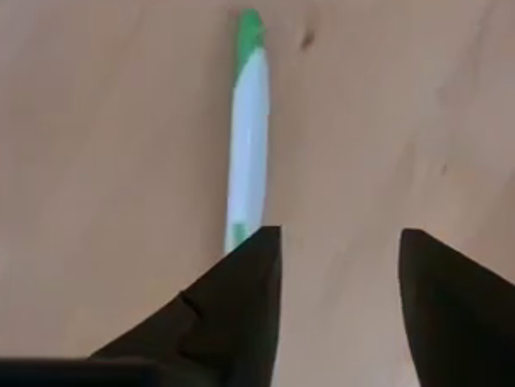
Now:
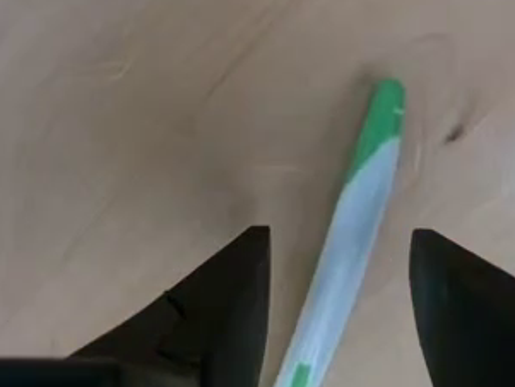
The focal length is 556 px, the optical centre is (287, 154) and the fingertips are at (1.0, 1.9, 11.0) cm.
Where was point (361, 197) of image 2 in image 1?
[248, 93]
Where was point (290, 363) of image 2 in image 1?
[230, 223]
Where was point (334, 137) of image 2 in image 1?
[219, 57]
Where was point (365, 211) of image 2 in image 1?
[254, 102]
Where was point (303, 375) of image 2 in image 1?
[241, 228]
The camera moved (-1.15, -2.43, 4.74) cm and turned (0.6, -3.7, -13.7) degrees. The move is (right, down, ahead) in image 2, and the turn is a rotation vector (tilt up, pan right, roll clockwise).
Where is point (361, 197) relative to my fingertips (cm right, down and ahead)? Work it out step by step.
Match in image 1: (248, 93)
Lens distortion: small
Without the rotation = (248, 93) rotated by (-0.6, 3.7, 13.7) degrees = (298, 96)
Parallax in y = 96 - 197 = -101 px
Pixels from centre = 96 - 154 = -58 px
Depth = (focal length · move down - pixels from centre · move ahead) / parallax = (556 · (-2.43) - (-58) · 4.74) / (-101) = (-1351.08 - (-274.92)) / (-101) = -1076.16 / (-101) = 10.7 cm
Right of the camera = (x - centre x) · depth / focal length = (361 - 287) · 10.7 / 556 = 1.4 cm
Down from the camera = (y - centre y) · depth / focal length = (197 - 154) · 10.7 / 556 = 0.8 cm
From the fingertips = (right, down, depth) - fingertips = (1.4, 0.8, 10.7) - (1.0, 1.9, 11.0) = (0.4, -1.1, -0.3) cm
Between the fingers? maybe
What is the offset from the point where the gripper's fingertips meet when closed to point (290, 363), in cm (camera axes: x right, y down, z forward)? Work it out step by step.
Match in image 1: (230, 223)
Lens distortion: small
Without the rotation = (230, 223) rotated by (-0.6, 3.7, 13.7) degrees = (250, 217)
Parallax in y = 217 - 363 = -146 px
Pixels from centre = 217 - 154 = 63 px
Depth = (focal length · move down - pixels from centre · move ahead) / parallax = (556 · (-2.43) - 63 · 4.74) / (-146) = (-1351.08 - 298.62) / (-146) = -1649.7 / (-146) = 11.3 cm
Right of the camera = (x - centre x) · depth / focal length = (290 - 287) · 11.3 / 556 = 0.1 cm
Down from the camera = (y - centre y) · depth / focal length = (363 - 154) · 11.3 / 556 = 4.2 cm
From the fingertips = (right, down, depth) - fingertips = (0.1, 4.2, 11.3) - (1.0, 1.9, 11.0) = (-0.9, 2.3, 0.3) cm
Between the fingers? no
